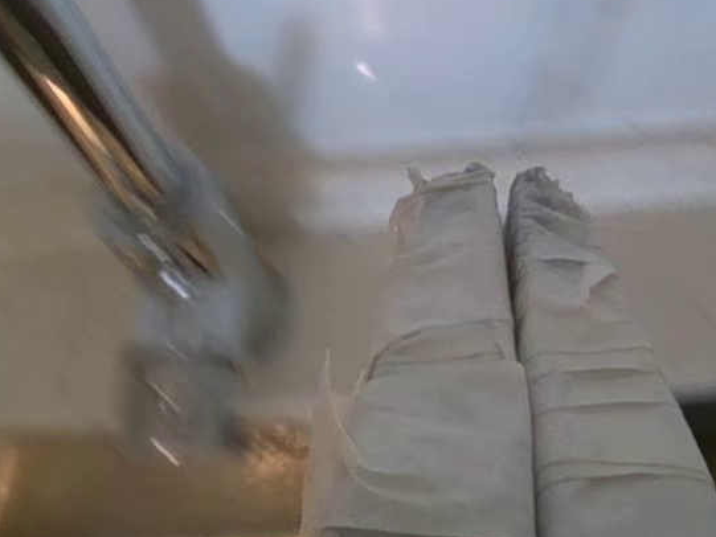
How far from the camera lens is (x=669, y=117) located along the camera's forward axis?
0.350 m

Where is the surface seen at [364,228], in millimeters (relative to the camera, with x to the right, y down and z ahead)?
(4, -19, 405)

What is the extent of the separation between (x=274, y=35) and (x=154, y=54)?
44mm

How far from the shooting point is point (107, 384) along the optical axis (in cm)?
39.1

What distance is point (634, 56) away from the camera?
0.317 m

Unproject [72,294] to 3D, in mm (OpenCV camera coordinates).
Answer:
(-131, 12, 401)

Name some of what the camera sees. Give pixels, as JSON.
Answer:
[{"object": "faucet", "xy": [13, 20]}]

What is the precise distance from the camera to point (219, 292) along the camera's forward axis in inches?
13.08

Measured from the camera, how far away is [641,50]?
1.031 feet

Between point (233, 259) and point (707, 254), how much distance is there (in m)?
0.212

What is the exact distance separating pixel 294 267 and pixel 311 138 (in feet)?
0.202

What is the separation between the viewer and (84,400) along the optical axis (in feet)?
1.251

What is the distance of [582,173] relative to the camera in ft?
1.254

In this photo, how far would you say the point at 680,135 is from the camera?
36.0cm

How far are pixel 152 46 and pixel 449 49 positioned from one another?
0.353 ft
